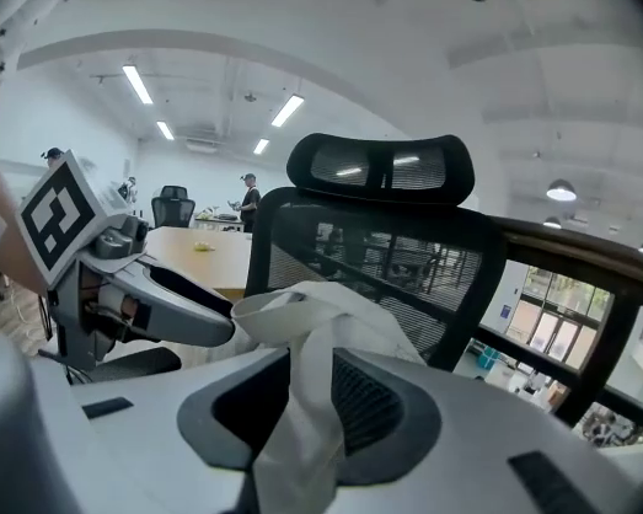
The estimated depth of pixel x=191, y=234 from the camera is 1.06 metres.
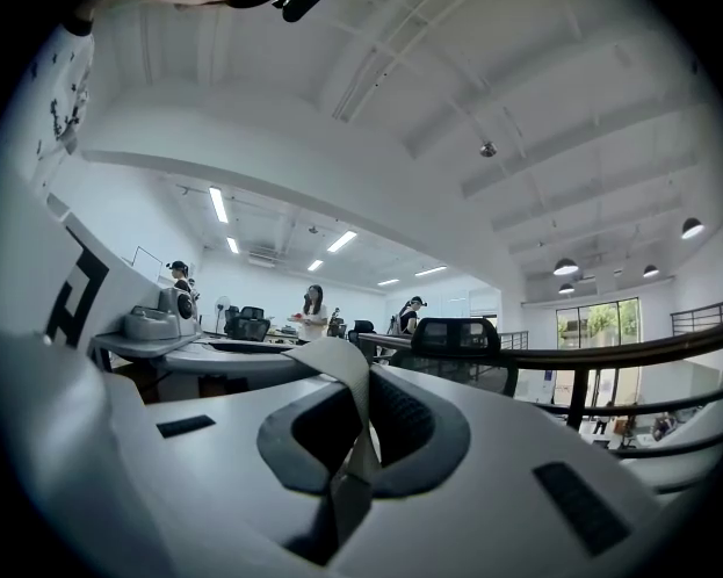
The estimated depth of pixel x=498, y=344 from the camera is 0.57 metres.
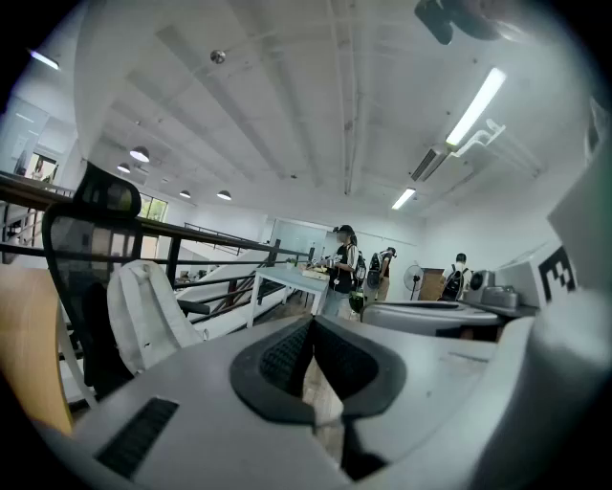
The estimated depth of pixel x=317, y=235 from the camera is 5.15 metres.
